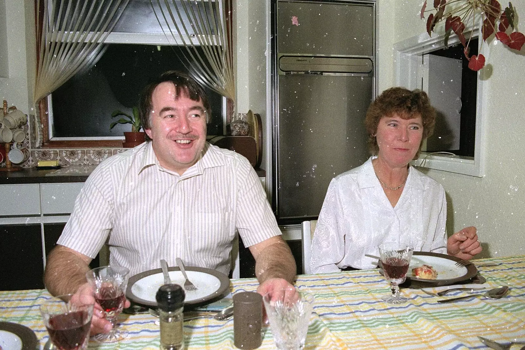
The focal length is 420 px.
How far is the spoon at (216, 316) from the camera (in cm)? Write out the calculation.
Edge pixels: (152, 315), (233, 313)
Actual size parallel to the image plane ≈ 19.1 cm
Size in the image = √((233 − 152)² + (315 − 313)²) = 81 px
Depth = focal length × actual size ÷ size in the image = 420 × 19.1 ÷ 81 = 99.0 cm
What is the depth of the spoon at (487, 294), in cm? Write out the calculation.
Edge pixels: (438, 302), (508, 286)
Actual size parallel to the image plane ≈ 18.9 cm
Size in the image = √((508 − 438)² + (302 − 286)²) = 72 px
Depth = focal length × actual size ÷ size in the image = 420 × 18.9 ÷ 72 = 110.2 cm
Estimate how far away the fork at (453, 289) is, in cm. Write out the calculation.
Edge pixels: (421, 290), (485, 288)
Actual size parallel to the image plane ≈ 17.1 cm
Size in the image = √((485 − 421)² + (290 − 288)²) = 64 px
Depth = focal length × actual size ÷ size in the image = 420 × 17.1 ÷ 64 = 112.2 cm
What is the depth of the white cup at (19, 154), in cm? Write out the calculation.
Edge pixels: (11, 147), (27, 158)
Actual size parallel to the image plane ≈ 14.7 cm
Size in the image = √((27 − 11)² + (158 − 147)²) = 19 px
Depth = focal length × actual size ÷ size in the image = 420 × 14.7 ÷ 19 = 324.9 cm
